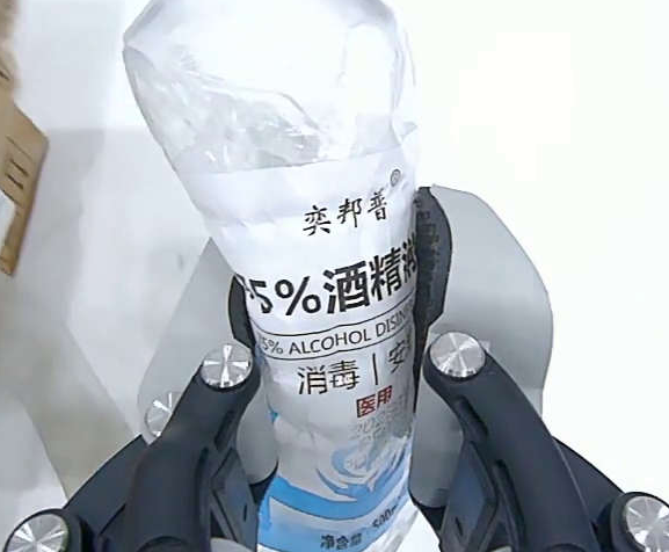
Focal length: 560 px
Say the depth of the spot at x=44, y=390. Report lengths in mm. around 337 mm
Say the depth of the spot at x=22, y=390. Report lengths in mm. around 338 mm
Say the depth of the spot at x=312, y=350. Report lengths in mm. around 112 mm
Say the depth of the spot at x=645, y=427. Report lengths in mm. around 309 mm
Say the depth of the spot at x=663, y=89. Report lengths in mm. around 377 mm
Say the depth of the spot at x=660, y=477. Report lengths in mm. around 300 mm
